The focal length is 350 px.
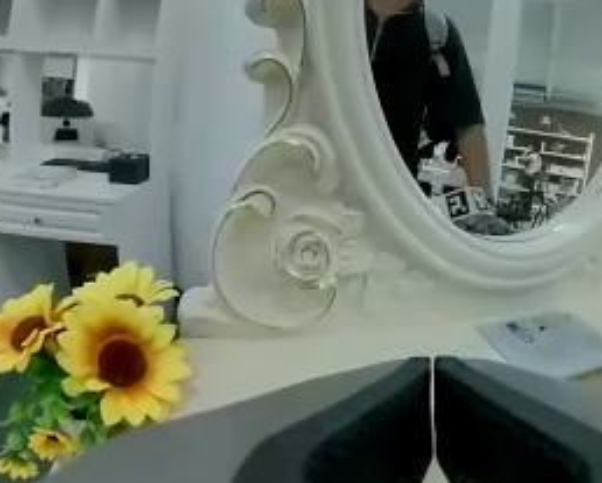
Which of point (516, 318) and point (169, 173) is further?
point (169, 173)

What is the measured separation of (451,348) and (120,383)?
30.0 centimetres

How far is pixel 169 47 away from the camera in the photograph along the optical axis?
1.452m

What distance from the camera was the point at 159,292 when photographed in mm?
330

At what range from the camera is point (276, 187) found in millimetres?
321

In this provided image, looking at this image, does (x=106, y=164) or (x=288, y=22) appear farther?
(x=106, y=164)

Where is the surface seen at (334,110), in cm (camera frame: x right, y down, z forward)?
(2.5, -11.0, 28.9)

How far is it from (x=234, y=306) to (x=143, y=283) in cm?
8.6

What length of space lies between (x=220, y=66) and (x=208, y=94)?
0.444 ft

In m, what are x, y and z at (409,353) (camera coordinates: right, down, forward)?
(0.104, 0.117, 0.346)

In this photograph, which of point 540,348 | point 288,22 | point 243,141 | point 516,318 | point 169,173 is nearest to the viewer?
point 288,22

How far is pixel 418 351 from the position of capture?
13.74 inches

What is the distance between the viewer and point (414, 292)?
368 mm

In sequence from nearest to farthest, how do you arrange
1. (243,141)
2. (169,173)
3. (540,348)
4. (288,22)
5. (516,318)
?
(288,22) → (540,348) → (516,318) → (243,141) → (169,173)

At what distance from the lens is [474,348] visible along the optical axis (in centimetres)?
33.7

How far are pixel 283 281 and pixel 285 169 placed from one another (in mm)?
101

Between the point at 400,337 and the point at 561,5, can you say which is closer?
the point at 400,337

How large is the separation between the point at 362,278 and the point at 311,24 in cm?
24.2

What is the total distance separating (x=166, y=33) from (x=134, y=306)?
1526 millimetres

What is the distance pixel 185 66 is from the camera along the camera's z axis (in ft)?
5.209

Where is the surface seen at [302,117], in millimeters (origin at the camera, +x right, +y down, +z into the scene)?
(-2, -106, 299)

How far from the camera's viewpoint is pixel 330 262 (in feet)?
1.063

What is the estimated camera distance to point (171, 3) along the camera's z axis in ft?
4.466
